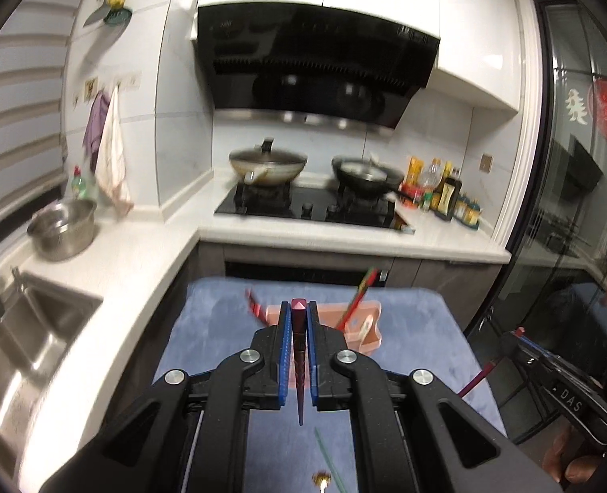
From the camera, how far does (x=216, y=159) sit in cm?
119.5

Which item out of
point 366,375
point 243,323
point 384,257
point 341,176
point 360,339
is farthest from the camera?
point 341,176

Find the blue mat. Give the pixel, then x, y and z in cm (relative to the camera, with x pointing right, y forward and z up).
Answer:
(426, 337), at (29.8, 51.4, -21.9)

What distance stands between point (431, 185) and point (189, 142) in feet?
3.959

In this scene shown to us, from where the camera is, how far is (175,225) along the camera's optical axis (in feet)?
2.385

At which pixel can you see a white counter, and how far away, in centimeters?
(130, 265), 51.9 centimeters

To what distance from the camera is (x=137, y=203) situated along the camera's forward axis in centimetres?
69.1

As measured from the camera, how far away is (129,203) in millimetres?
669

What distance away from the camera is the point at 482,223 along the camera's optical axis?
3.446 feet

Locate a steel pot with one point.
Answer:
(64, 233)

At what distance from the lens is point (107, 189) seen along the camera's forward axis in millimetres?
586

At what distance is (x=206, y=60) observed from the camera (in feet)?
2.252

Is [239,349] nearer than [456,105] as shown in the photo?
Yes

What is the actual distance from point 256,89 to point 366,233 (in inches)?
30.52

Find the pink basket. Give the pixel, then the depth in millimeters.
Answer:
[368,325], 410 millimeters

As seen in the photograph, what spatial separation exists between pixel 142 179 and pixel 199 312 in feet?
1.595

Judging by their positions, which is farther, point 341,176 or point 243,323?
point 341,176

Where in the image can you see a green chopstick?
[330,461]

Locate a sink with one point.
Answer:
(22,329)

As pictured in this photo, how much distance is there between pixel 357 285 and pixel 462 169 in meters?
1.042

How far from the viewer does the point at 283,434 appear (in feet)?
1.016

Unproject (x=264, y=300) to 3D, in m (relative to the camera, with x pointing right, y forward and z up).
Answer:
(-0.092, 0.578, -0.129)

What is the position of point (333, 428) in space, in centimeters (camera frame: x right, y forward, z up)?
(5.2, 32.5, -30.2)
